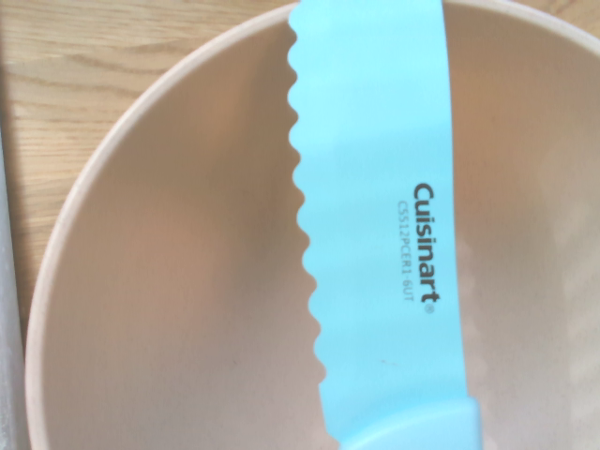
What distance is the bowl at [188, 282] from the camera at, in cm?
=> 19cm
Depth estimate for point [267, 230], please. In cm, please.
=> 20cm
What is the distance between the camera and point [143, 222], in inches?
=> 6in
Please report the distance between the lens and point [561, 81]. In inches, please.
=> 6in
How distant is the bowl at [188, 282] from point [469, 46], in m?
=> 0.11m
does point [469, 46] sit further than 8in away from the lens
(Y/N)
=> N
